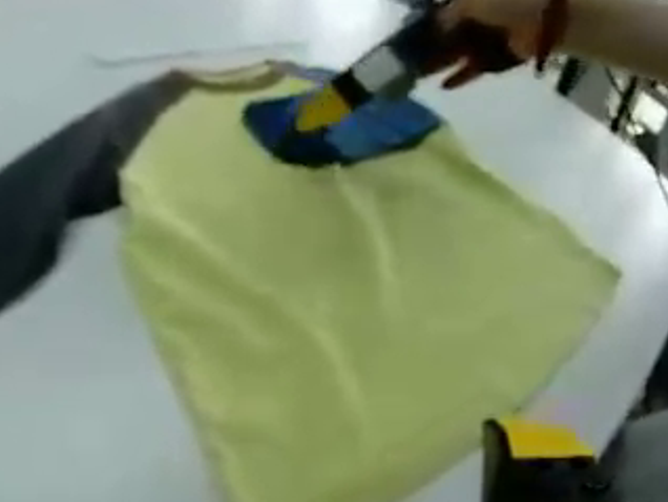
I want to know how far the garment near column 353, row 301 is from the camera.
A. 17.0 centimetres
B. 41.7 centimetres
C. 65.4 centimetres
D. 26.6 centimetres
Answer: D. 26.6 centimetres
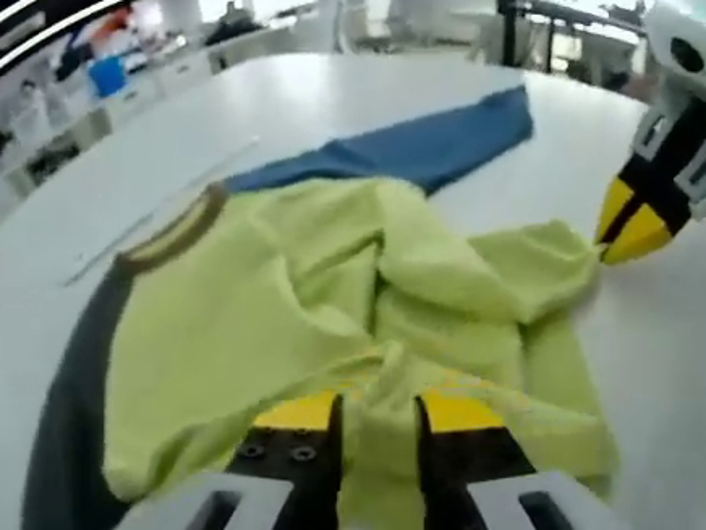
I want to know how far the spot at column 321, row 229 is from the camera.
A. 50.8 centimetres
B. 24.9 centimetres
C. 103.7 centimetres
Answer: B. 24.9 centimetres
